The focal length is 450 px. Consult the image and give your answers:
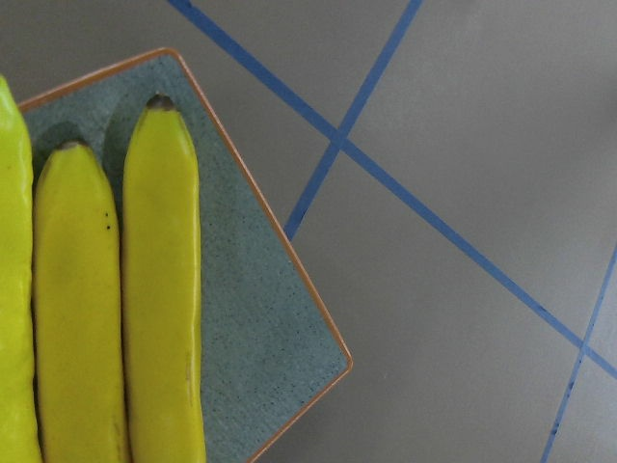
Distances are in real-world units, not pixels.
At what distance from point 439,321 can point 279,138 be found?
22.0cm

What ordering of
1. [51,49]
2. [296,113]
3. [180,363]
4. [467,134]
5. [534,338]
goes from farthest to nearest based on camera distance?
[534,338] → [467,134] → [296,113] → [51,49] → [180,363]

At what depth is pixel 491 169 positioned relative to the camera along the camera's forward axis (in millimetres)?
427

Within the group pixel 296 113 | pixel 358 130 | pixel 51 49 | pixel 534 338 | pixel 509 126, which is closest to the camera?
pixel 51 49

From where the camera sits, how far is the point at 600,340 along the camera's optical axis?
0.538 m

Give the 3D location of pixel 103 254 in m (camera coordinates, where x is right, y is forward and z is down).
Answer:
(-0.093, 0.203, 0.009)

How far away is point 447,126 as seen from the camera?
397 millimetres

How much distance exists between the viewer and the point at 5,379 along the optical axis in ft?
0.619

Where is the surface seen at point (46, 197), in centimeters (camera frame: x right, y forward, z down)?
(-11.2, 19.1, -1.5)

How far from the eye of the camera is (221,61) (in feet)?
0.965

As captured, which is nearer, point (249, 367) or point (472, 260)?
point (249, 367)

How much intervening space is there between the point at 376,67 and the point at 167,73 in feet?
0.635

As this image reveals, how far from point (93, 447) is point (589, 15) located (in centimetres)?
60.5

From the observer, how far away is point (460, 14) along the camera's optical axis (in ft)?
1.299

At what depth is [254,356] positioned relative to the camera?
266mm

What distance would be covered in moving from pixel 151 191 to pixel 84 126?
4.4cm

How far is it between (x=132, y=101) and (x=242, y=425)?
18.6 centimetres

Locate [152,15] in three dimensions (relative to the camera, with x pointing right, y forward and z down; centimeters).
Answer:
(-9.5, 27.2, -13.2)

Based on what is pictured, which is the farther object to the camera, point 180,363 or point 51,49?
point 51,49

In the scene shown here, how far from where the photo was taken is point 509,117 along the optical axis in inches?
17.18

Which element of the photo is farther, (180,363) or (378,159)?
(378,159)

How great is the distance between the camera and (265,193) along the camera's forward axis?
12.40 inches

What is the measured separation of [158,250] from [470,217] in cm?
30.4
